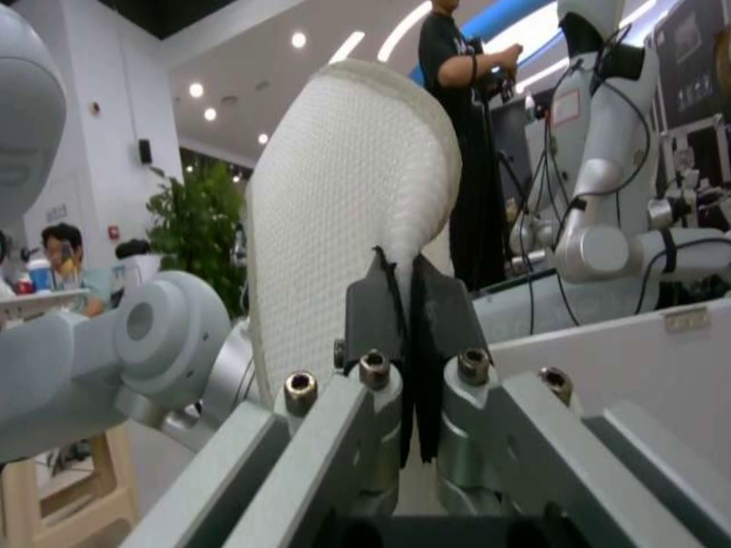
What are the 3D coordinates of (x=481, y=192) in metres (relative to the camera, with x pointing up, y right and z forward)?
(0.298, 0.565, 1.815)

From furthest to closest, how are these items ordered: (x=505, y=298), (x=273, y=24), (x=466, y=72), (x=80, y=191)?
(x=273, y=24)
(x=80, y=191)
(x=466, y=72)
(x=505, y=298)

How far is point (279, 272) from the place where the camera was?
0.174 metres

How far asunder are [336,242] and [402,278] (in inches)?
1.58

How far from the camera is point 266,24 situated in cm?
421.2

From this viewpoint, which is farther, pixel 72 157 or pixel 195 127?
pixel 195 127

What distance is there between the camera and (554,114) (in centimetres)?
102.8

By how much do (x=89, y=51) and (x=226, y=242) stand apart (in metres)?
1.882

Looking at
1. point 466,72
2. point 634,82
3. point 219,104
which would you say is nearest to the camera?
point 634,82

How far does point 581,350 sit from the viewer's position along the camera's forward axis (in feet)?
1.583

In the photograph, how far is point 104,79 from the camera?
12.214ft

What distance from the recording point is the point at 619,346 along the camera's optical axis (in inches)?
18.56

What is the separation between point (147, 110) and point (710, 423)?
4888mm

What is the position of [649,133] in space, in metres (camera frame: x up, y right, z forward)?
(0.247, 0.663, 0.864)

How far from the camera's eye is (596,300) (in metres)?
0.946

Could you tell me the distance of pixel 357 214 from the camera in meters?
0.159

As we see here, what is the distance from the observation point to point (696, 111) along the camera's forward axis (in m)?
1.978

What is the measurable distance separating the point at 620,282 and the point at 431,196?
995 mm

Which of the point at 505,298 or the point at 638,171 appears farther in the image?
the point at 505,298

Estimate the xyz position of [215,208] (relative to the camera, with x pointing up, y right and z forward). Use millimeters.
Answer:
(524, -1611, 3980)

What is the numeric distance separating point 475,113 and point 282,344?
6.041 feet

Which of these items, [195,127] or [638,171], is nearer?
[638,171]

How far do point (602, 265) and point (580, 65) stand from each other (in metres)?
0.446
